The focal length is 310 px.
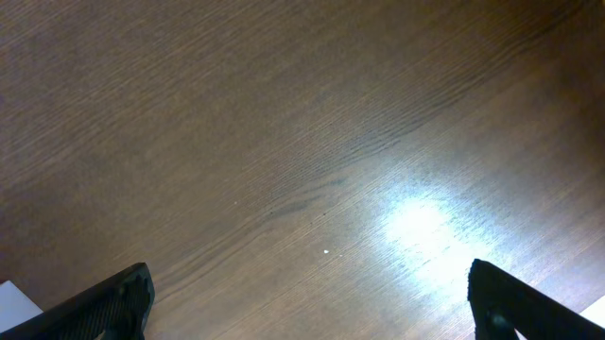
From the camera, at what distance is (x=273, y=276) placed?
344 mm

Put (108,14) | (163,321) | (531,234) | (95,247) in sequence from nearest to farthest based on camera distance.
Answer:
(108,14) < (95,247) < (163,321) < (531,234)

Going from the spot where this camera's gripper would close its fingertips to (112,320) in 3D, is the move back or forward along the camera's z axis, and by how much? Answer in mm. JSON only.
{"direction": "back", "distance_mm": 25}

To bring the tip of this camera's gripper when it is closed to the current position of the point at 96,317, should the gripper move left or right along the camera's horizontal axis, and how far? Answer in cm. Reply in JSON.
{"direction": "left", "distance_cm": 4.3}

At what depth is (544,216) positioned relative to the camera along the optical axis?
1.313 feet

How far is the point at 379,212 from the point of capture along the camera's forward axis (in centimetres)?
35.5

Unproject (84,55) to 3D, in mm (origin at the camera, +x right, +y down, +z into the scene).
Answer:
(-195, -103, 275)

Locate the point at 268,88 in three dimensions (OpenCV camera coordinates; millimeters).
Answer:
(-31, -82, 310)

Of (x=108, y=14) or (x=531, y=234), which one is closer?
(x=108, y=14)

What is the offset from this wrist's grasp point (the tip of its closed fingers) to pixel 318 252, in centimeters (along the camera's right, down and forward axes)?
(2.1, 6.0, 25.5)

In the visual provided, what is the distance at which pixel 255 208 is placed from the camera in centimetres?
32.7

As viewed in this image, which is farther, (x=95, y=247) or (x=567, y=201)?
(x=567, y=201)

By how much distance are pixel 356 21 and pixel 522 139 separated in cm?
25.2

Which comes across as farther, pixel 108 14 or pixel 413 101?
pixel 413 101

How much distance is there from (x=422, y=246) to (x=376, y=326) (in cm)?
11.6

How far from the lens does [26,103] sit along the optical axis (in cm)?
27.3

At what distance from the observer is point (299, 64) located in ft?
1.020

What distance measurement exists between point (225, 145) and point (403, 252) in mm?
243

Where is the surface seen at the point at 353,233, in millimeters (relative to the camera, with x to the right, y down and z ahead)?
(61, 74, 353)

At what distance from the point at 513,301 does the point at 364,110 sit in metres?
0.278

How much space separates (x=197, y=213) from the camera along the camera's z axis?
317 mm

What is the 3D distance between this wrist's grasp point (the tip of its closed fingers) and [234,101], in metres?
0.243

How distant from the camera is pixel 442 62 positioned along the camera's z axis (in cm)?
33.9

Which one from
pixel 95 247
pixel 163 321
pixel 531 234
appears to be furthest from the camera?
pixel 531 234

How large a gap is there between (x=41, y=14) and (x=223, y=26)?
0.506 ft

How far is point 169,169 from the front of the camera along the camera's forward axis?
305mm

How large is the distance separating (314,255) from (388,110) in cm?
18.2
